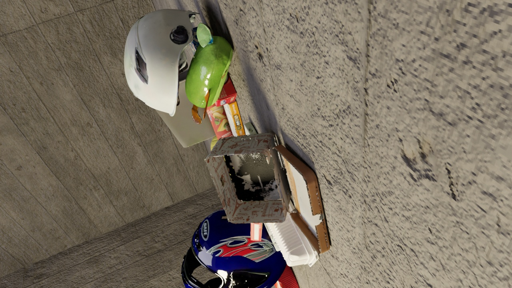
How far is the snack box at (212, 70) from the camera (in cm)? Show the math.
Opposite edges: (215, 35), (200, 107)
Physical size across the line of sight ≈ 19.2 cm
Apparent size = sqrt((215 - 200)^2 + (107 - 35)^2) = 74 px
Focal length ≈ 370 px
Distance = focal length * physical size / apparent size = 370 * 19.2 / 74 = 96.0 cm
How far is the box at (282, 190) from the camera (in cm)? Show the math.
Opposite edges: (216, 142), (328, 249)
Physical size across the line of sight ≈ 29.9 cm
Apparent size = sqrt((328 - 216)^2 + (249 - 142)^2) = 155 px
Distance = focal length * physical size / apparent size = 370 * 29.9 / 155 = 71.4 cm
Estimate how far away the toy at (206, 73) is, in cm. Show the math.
Opposite edges: (216, 36), (197, 123)
Physical size across the line of sight ≈ 20.4 cm
Apparent size = sqrt((216 - 197)^2 + (123 - 36)^2) = 89 px
Distance = focal length * physical size / apparent size = 370 * 20.4 / 89 = 84.8 cm
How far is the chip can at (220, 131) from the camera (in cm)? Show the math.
Opposite edges: (208, 107), (212, 148)
Physical size across the line of sight ≈ 12.9 cm
Apparent size = sqrt((212 - 208)^2 + (148 - 107)^2) = 41 px
Distance = focal length * physical size / apparent size = 370 * 12.9 / 41 = 116.4 cm
